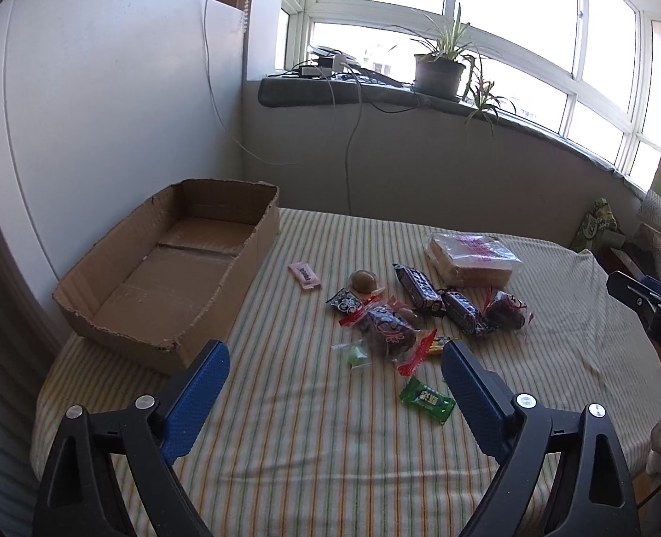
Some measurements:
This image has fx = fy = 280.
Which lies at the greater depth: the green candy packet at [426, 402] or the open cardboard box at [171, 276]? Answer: The open cardboard box
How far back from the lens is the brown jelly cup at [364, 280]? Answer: 0.301 metres
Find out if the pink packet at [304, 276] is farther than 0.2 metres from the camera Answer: Yes
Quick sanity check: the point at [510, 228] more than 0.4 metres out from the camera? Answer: Yes
